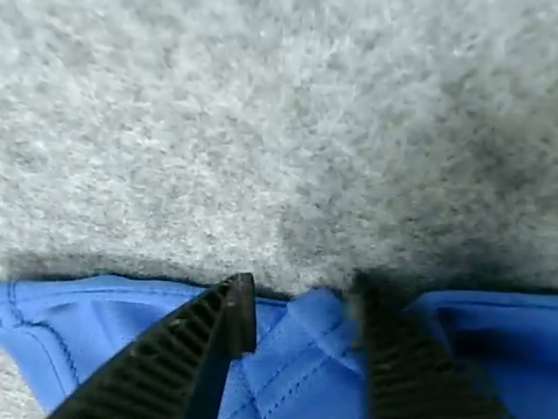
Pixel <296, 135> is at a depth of 4.2 inches.
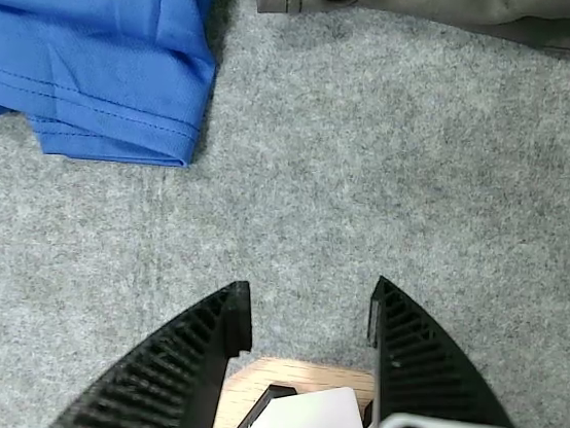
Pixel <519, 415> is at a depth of 9.1 inches.
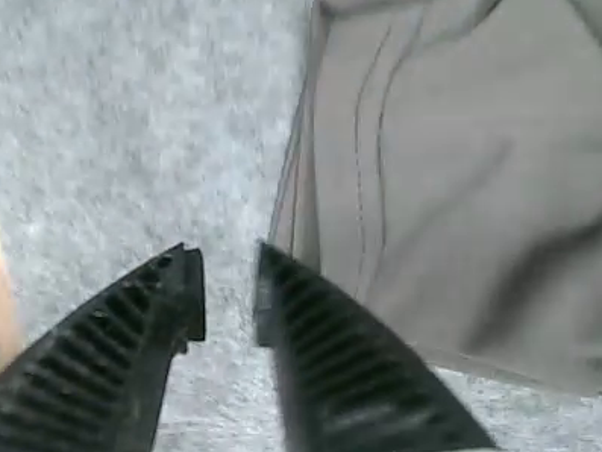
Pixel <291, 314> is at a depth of 4.5 inches.
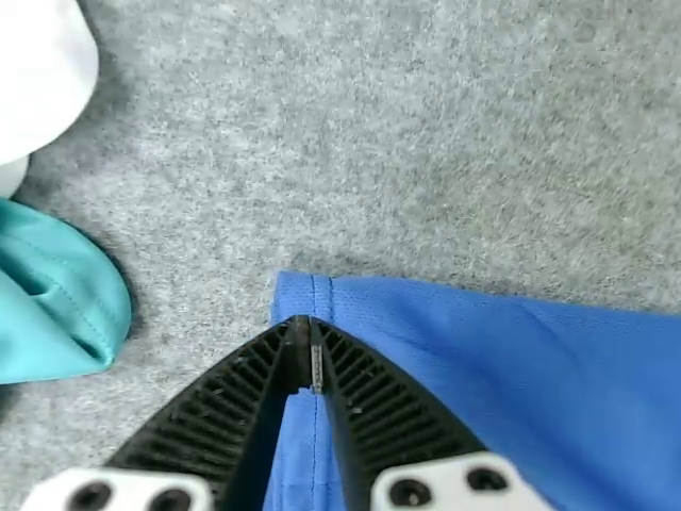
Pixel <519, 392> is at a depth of 6.5 inches.
